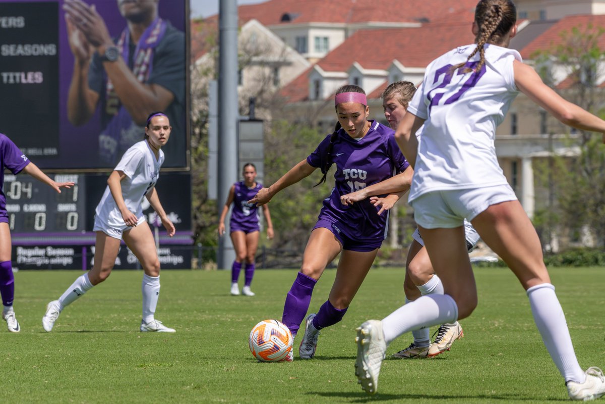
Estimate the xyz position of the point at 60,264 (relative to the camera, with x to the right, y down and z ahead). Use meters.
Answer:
(-7.25, 1.88, 63.78)

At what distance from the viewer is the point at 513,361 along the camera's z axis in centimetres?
1517

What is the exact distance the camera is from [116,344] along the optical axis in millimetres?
17953

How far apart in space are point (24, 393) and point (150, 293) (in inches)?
324

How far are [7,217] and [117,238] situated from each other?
1.05 metres

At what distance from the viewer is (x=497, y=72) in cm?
1079

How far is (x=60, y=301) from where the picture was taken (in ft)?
67.8

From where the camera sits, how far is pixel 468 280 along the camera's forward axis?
11.2 m

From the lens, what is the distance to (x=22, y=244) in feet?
207

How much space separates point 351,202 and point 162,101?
146 feet

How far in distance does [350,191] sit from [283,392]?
3.62 metres

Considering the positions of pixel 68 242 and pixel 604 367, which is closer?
pixel 604 367

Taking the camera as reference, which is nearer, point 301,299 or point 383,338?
point 383,338

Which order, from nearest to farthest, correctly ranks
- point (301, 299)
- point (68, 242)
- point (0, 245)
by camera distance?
point (301, 299)
point (0, 245)
point (68, 242)

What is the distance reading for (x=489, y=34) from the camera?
1085 cm

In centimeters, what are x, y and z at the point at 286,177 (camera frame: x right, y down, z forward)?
(-12, -18, 1501)

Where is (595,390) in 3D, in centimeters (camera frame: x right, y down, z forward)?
(151, 96, 1093)

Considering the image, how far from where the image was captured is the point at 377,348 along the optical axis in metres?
10.6

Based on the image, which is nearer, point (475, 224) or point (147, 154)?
point (475, 224)

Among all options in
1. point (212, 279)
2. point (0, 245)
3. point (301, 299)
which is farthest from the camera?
point (212, 279)

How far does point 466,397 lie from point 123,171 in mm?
8437

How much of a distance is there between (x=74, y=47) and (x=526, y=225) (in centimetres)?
4832

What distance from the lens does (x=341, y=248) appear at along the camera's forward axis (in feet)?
49.8
